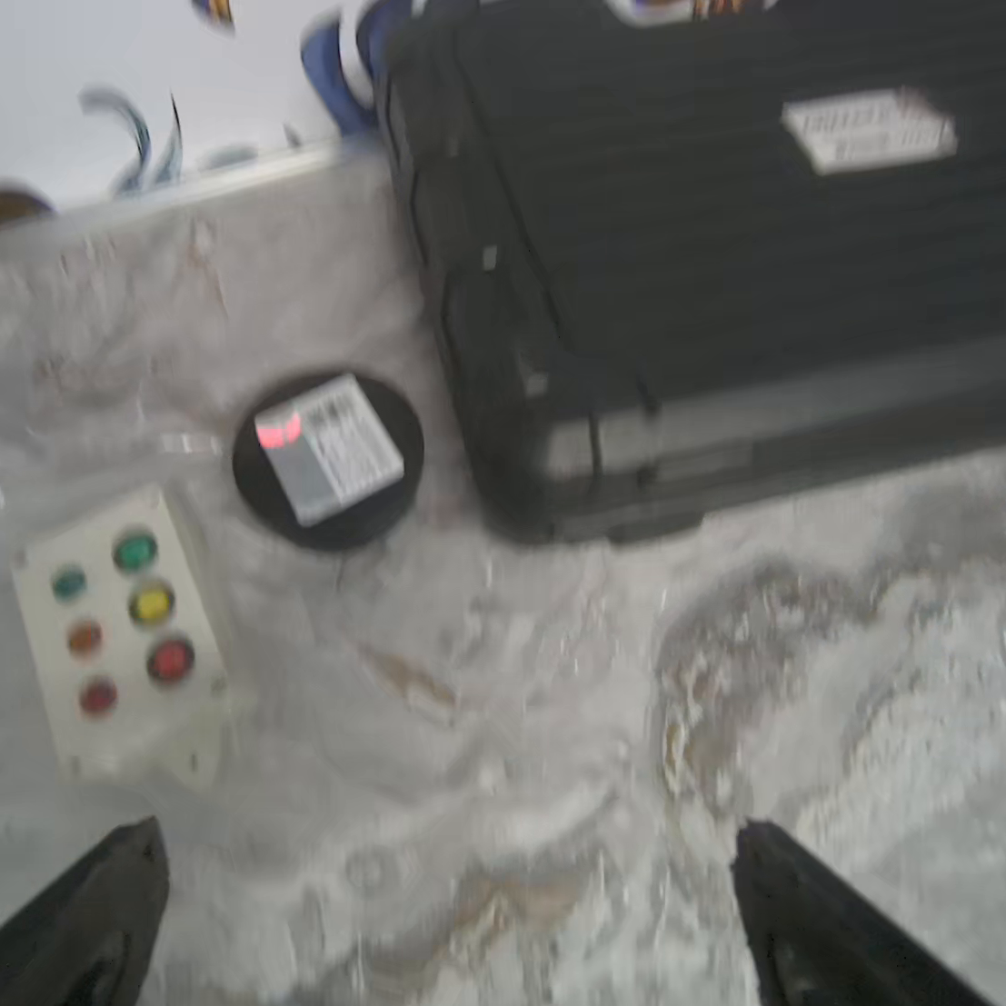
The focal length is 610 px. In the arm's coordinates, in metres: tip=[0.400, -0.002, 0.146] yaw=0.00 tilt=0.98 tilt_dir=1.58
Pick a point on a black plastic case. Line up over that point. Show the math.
Black plastic case: at (725, 327)
Going straight down, the gripper lands at: (452, 871)
Error right in the image: about 0.098 m
Error up in the image: about 0.158 m
Image right, in the arm's axes = (cos(yaw), sin(yaw)) = (cos(0.00), sin(0.00)) = (1.000, 0.000)
Image up, in the arm's axes = (-sin(yaw), cos(yaw)) = (0.000, 1.000)
Move = error right * image right + error up * image up = 0.098 * (1.000, 0.000) + 0.158 * (0.000, 1.000) = (0.098, 0.158) m
New position = tip + move = (0.400, -0.002) + (0.098, 0.158) = (0.498, 0.156) m
Length of the move = sqrt(0.098^2 + 0.158^2) = 0.186 m
Lined up already (within 0.02 m)? 0.186 >= 0.02, so no
